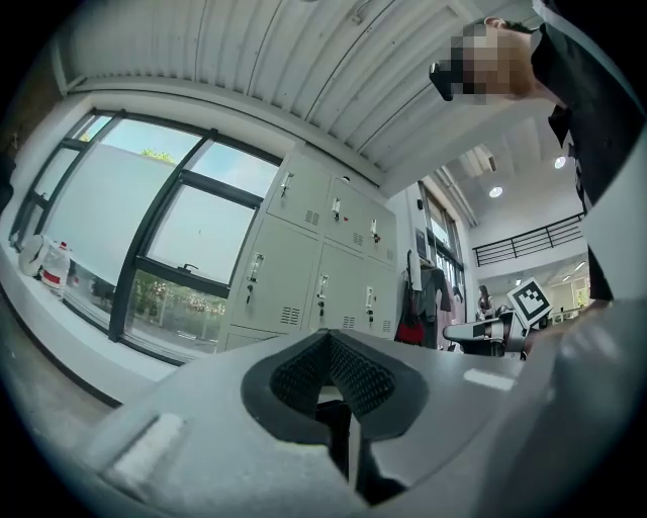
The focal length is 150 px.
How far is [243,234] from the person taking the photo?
121.5 cm

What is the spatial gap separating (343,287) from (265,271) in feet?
1.18

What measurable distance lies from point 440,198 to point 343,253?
5275 mm

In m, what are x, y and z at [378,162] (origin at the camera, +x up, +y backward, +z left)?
(1.196, -1.765, -0.685)

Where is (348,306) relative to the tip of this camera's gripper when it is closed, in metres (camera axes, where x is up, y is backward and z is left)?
(-0.195, -0.584, -0.096)

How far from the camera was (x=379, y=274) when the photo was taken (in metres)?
0.86

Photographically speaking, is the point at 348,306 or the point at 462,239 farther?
the point at 462,239

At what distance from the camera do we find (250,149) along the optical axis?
4.645 feet

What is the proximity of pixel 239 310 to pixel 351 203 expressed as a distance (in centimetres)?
78.0

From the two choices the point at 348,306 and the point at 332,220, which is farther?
the point at 332,220

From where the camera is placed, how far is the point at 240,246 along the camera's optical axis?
46.59 inches

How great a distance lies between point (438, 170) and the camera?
3.50 meters

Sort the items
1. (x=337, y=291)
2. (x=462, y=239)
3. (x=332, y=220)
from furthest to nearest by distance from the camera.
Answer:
(x=462, y=239)
(x=332, y=220)
(x=337, y=291)

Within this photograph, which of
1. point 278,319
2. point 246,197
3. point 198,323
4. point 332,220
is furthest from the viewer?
point 246,197

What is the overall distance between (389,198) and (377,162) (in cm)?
52.6

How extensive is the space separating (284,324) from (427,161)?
1.96 m

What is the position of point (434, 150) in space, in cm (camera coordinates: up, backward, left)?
(109.2, -122.3, -113.8)

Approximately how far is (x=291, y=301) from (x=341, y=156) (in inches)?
67.26

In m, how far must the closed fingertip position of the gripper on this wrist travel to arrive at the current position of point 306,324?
0.52

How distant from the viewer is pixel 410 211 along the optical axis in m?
2.24

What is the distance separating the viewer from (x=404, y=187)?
5.758 feet

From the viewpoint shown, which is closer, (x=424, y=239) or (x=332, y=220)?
(x=332, y=220)

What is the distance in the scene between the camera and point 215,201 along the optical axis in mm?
1133

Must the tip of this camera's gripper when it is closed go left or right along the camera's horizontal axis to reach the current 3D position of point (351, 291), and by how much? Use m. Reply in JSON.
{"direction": "right", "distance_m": 0.114}

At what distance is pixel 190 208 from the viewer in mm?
1011

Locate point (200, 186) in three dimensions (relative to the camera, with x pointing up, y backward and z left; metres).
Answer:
(0.598, -1.068, 1.120)

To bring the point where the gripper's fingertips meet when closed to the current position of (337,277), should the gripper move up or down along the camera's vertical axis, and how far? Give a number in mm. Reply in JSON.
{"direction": "down", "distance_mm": 59}
